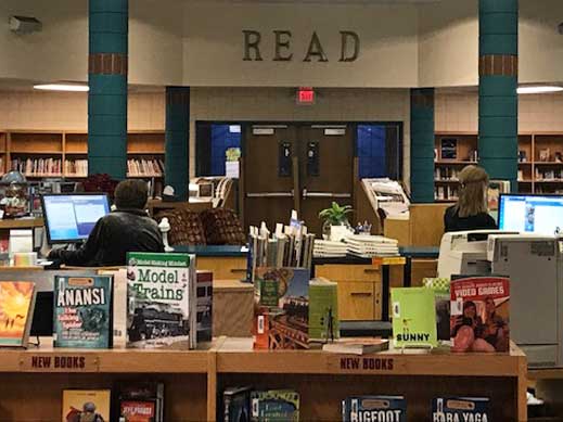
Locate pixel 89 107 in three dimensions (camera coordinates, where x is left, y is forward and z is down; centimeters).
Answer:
(227, 1241, -122)

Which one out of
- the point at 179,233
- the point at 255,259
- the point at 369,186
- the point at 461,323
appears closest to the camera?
the point at 461,323

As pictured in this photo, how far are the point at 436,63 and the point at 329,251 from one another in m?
7.58

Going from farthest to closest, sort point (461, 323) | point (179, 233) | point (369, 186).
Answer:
point (369, 186)
point (179, 233)
point (461, 323)

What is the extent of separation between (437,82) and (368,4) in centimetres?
162

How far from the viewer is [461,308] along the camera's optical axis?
3780mm

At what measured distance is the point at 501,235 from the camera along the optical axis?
516cm

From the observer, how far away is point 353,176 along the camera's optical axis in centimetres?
1751

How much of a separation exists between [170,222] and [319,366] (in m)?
7.23

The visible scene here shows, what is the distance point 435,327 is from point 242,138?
13.7 metres

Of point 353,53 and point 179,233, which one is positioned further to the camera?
point 353,53

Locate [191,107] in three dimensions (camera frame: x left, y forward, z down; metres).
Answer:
(1.48, 17.26, -1.70)

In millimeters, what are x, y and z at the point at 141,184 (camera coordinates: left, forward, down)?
(944, 7081, -176)

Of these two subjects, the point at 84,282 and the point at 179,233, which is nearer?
the point at 84,282

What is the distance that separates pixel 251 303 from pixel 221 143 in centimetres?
1204

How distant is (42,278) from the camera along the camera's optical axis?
4803mm

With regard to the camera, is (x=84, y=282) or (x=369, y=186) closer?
(x=84, y=282)

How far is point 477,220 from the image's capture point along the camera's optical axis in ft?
23.7

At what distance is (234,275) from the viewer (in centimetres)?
825

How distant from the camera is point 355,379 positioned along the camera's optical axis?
4014 mm

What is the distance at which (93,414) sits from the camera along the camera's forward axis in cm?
391

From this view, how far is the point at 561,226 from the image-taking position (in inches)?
306

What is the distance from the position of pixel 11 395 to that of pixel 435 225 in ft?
20.1
